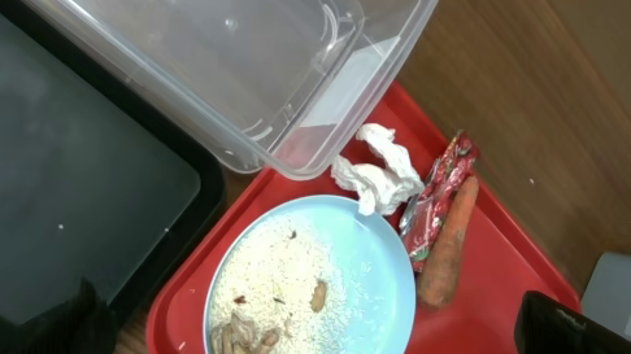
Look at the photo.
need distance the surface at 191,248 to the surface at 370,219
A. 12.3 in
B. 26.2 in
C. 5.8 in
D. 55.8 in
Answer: C.
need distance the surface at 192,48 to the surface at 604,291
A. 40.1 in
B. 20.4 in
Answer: B.
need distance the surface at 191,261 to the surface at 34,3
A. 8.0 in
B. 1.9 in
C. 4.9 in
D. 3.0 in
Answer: A.
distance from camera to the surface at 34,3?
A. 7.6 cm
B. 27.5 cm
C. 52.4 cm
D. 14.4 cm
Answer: B.
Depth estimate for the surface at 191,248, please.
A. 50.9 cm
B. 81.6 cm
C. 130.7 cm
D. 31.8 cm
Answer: D.
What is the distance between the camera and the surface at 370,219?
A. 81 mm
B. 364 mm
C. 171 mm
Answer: B.
